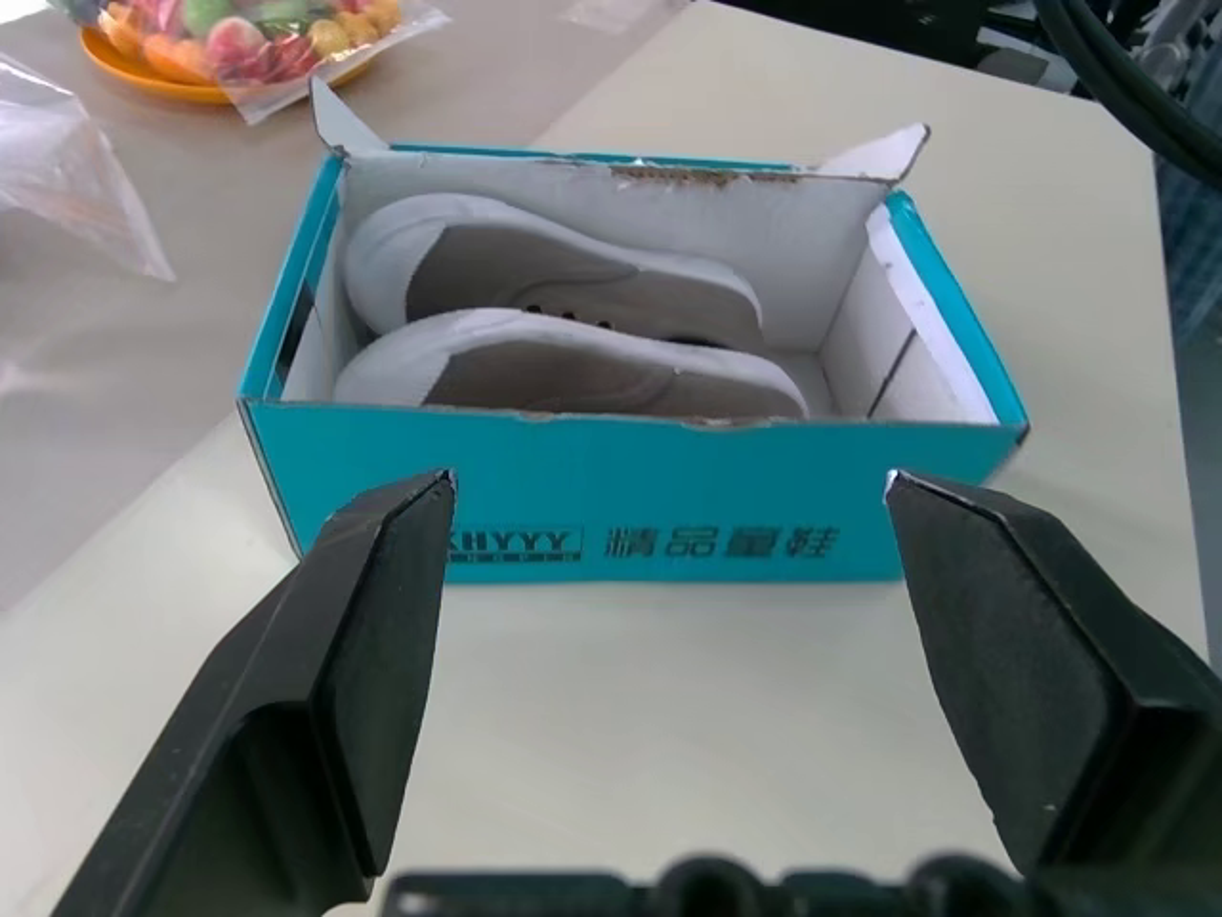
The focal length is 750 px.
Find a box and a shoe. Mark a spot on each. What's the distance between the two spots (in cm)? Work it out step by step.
Box: pixel (566, 497), depth: about 20.5 cm
Shoe: pixel (478, 358), depth: about 20.8 cm
Offset in the image plane: about 4.6 cm
Depth offset = 20.8 - 20.5 = 0.3 cm
Straight-line distance = sqrt(offset in the image plane^2 + depth offset^2) = sqrt(4.6^2 + 0.3^2) = 4.6 cm
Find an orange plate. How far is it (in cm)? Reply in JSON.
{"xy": [138, 75], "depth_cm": 38.1}
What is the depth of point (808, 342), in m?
0.309
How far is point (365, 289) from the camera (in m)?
0.239
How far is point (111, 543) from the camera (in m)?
0.237
